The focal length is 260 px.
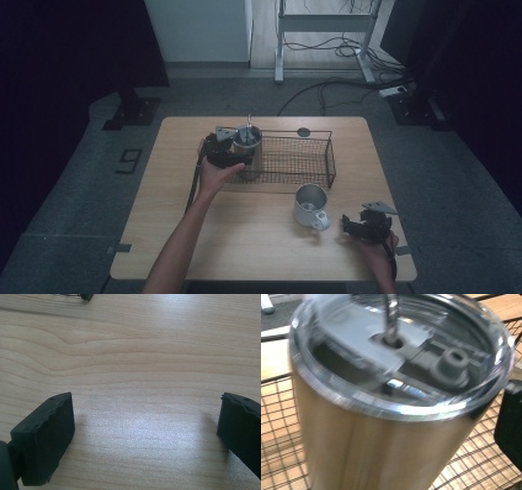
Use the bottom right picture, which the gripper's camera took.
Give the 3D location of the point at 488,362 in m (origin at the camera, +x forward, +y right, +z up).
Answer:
(0.102, 0.035, 0.011)

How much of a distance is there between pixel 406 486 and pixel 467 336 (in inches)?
2.76

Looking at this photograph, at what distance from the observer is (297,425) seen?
0.819ft

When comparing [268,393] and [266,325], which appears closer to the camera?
[268,393]

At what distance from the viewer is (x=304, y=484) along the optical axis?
21.2 centimetres

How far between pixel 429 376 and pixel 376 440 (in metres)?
0.028

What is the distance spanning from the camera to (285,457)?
0.737 feet

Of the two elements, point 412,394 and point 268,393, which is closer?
point 412,394

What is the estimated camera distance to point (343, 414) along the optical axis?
8.1 cm

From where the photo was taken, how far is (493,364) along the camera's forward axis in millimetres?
98

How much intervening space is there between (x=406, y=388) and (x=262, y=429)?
0.684 ft

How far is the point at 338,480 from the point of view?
11.7cm

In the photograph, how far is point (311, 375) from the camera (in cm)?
8.1

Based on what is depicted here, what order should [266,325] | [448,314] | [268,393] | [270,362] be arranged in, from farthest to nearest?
[266,325] > [270,362] > [268,393] > [448,314]

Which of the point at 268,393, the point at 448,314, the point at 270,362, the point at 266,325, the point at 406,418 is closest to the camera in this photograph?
the point at 406,418

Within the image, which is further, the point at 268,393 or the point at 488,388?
the point at 268,393

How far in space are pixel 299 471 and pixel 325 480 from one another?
10.9 centimetres

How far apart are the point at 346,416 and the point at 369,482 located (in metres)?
0.042

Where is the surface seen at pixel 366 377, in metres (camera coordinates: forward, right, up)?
(0.084, -0.009, 0.005)

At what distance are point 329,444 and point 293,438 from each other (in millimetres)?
160

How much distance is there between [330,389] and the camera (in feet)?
0.257

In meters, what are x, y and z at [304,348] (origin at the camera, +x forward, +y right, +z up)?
(0.087, -0.030, 0.015)

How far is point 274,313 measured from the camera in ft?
4.505
